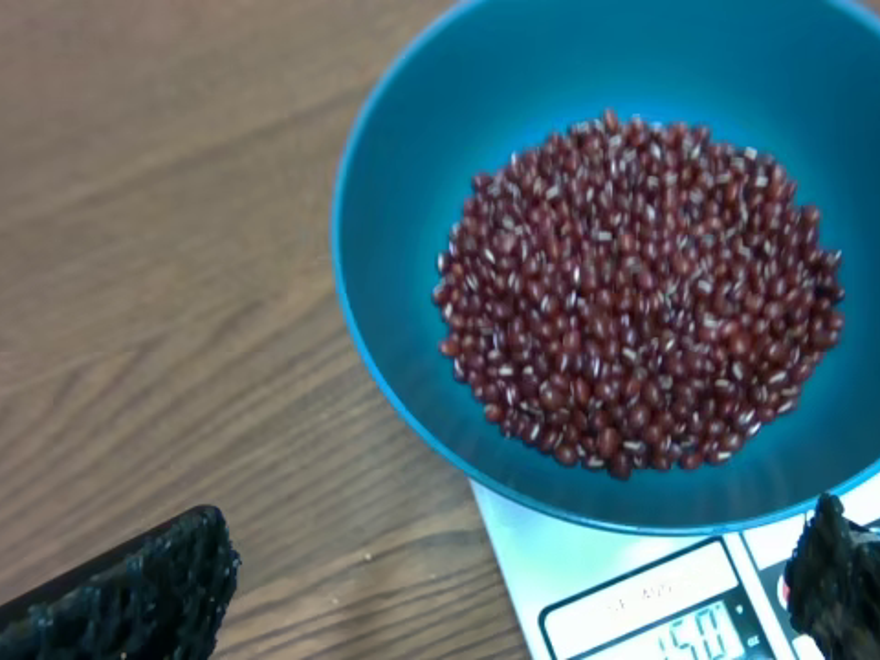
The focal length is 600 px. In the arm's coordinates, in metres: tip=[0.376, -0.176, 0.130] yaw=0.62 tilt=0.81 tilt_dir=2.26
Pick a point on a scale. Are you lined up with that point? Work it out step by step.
Scale: pixel (622, 596)
Spot straight below the gripper: (544, 547)
Error right in the picture ≈ 0.026 m
Error up in the picture ≈ -0.015 m
Picture right, in the arm's axes = (cos(yaw), sin(yaw)) = (cos(0.62), sin(0.62)) = (0.814, 0.581)
Picture up, in the arm's axes = (-sin(yaw), cos(yaw)) = (-0.581, 0.814)
Move = error right × picture right + error up × picture up = 0.026 × (0.814, 0.581) + (-0.015) × (-0.581, 0.814) = (0.030, 0.003) m
Goal = tip + move = (0.376, -0.176) + (0.030, 0.003) = (0.406, -0.173) m
Distance to move = √(0.030² + 0.003²) = 0.030 m
Lined up (within 0.02 m)? 0.030 ≥ 0.02, so no
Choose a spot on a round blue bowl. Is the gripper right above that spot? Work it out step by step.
Round blue bowl: pixel (809, 85)
Spot straight below the gripper: (544, 547)
Error right in the picture ≈ 0.087 m
Error up in the picture ≈ 0.138 m
Picture right, in the arm's axes = (cos(yaw), sin(yaw)) = (cos(0.62), sin(0.62)) = (0.814, 0.581)
Picture up, in the arm's axes = (-sin(yaw), cos(yaw)) = (-0.581, 0.814)
Move = error right × picture right + error up × picture up = 0.087 × (0.814, 0.581) + 0.138 × (-0.581, 0.814) = (-0.009, 0.163) m
Goal = tip + move = (0.376, -0.176) + (-0.009, 0.163) = (0.367, -0.013) m
Distance to move = √((-0.009)² + 0.163²) = 0.163 m
Lined up (within 0.02 m)? 0.163 ≥ 0.02, so no
